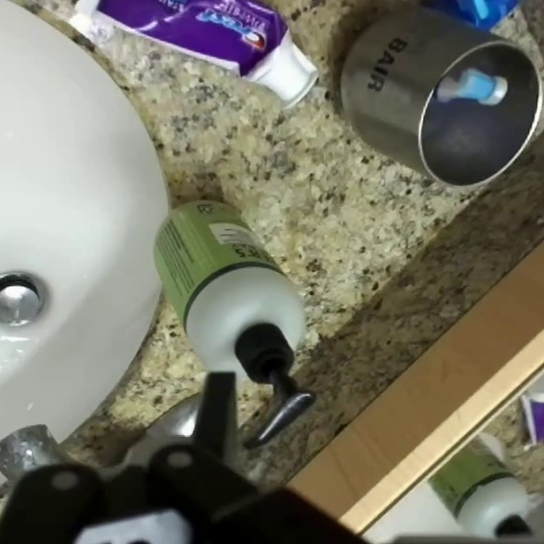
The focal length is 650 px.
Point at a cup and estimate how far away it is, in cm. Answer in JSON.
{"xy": [387, 109], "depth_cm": 34.7}
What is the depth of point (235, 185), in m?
0.428
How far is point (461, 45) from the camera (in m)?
0.317
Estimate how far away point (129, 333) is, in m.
0.479
